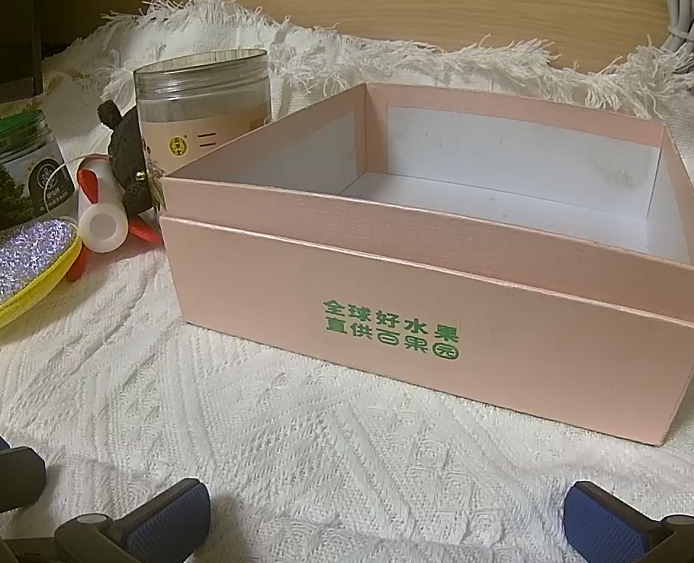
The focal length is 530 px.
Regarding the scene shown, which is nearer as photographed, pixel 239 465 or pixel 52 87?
pixel 239 465

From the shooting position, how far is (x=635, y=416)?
0.512ft

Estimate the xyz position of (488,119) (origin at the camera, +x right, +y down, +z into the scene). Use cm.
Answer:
(8.8, -10.5, 32.5)

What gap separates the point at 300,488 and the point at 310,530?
16 mm

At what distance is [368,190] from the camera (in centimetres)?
34.8

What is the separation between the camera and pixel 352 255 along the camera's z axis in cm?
17.5

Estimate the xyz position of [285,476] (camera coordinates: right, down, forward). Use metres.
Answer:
(-0.020, 0.059, 0.158)

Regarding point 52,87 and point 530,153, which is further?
point 52,87

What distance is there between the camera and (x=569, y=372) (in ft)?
0.53

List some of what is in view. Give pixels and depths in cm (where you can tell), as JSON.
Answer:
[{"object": "silver glitter pouch", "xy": [2, 282], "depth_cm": 23.4}, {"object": "open pink box", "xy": [438, 333], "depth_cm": 17.6}, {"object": "green-lidded jar", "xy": [23, 167], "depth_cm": 30.6}, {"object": "flower label", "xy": [208, 138]}]

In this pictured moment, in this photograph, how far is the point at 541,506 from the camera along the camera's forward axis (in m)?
0.14

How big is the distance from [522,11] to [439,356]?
0.32 metres

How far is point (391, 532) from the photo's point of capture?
0.14 m

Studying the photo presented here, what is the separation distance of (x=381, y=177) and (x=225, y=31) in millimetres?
197

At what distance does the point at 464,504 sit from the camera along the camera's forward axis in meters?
0.14

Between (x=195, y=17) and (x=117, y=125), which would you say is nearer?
(x=117, y=125)

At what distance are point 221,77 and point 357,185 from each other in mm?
130

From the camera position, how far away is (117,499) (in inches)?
5.87
